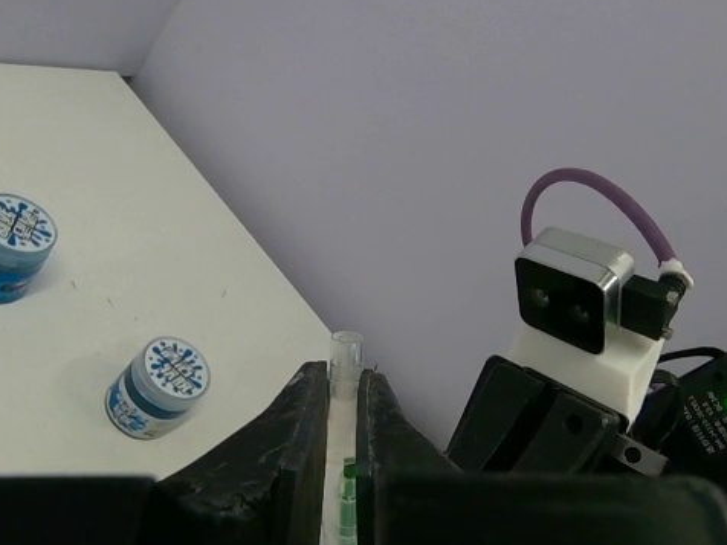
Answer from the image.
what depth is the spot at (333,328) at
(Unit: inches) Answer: The spot at (333,328) sits about 33.7 in away.
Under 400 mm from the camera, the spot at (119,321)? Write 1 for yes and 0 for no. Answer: 0
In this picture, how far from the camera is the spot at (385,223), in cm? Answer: I'd say 78.7 cm.
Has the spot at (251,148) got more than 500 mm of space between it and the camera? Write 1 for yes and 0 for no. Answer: 1
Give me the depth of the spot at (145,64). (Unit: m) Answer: Its depth is about 0.880 m.
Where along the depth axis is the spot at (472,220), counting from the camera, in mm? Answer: Close to 739 mm.
